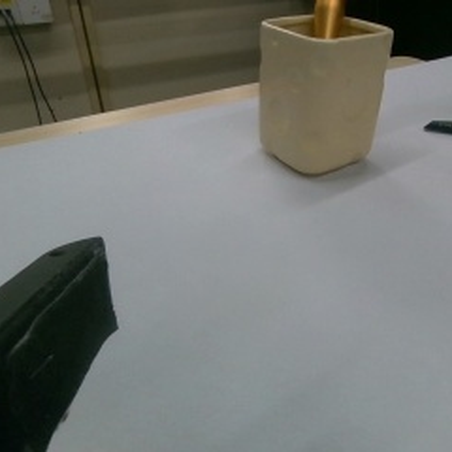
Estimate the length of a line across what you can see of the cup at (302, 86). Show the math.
Actual size ≈ 9.8 cm
Endpoints: (258, 85), (383, 89)
Size in pixels = √((383 - 258)² + (89 - 85)²) = 125 px
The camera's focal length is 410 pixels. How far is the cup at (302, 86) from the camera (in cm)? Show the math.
Depth = focal length × actual size / size in pixels = 410 × 9.8 / 125 = 32.1 cm
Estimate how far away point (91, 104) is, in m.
1.406
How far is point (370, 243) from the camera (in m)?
0.272
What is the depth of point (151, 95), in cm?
152.7
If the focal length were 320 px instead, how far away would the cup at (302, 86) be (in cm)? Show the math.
Depth = focal length × actual size / size in pixels = 320 × 9.8 / 125 = 25.1 cm
